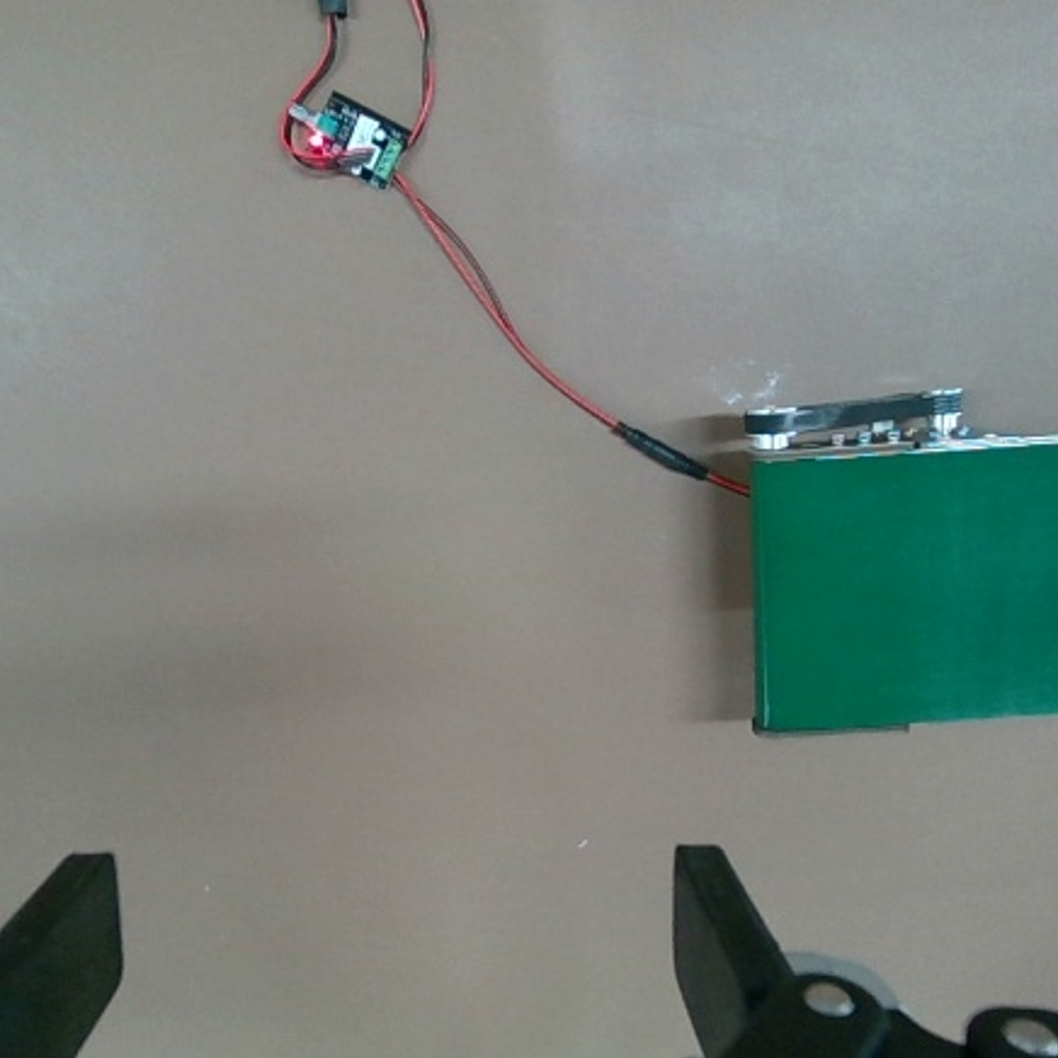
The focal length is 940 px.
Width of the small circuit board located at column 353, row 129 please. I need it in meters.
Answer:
0.049 m
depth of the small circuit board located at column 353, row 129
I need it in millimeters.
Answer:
513 mm
